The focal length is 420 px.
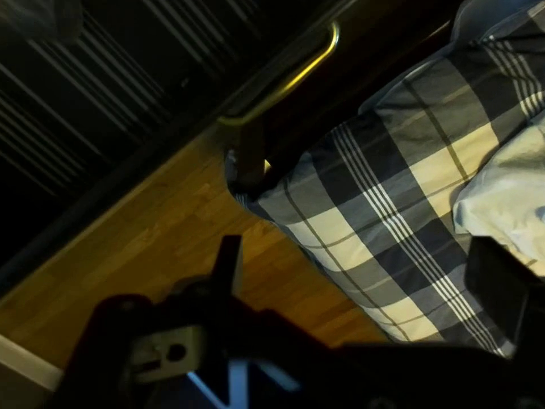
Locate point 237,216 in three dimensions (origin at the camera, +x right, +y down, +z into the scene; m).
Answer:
(-0.131, 0.043, 1.536)

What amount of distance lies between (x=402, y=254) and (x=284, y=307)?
97.4 centimetres

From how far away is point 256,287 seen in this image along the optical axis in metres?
1.708

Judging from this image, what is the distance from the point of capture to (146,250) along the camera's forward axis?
164.1cm

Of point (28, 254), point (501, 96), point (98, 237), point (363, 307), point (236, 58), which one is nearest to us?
point (28, 254)

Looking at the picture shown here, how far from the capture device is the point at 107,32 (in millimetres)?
317

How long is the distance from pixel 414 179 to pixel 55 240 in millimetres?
681

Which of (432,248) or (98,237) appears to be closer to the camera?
(432,248)

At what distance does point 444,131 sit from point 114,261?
54.08 inches

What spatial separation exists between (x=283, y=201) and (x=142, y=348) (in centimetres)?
77.3

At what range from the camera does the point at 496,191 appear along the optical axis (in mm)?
748

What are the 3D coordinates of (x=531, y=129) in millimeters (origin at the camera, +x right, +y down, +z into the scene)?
(445, -129, 718)

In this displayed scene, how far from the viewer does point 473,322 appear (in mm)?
956

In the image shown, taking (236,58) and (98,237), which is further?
(98,237)

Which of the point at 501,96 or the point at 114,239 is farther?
the point at 114,239

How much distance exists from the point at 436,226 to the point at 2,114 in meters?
0.750

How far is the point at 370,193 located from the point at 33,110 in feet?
1.975

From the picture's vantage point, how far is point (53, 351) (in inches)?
77.45

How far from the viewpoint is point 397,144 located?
76.5 centimetres

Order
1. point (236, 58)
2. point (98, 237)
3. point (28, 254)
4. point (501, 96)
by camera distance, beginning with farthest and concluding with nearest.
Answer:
point (98, 237) > point (501, 96) > point (236, 58) > point (28, 254)

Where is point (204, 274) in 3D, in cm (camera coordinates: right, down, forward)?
(-27.7, 28.2, 168.5)

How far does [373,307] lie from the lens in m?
0.960

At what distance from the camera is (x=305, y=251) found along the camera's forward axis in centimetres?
96.4
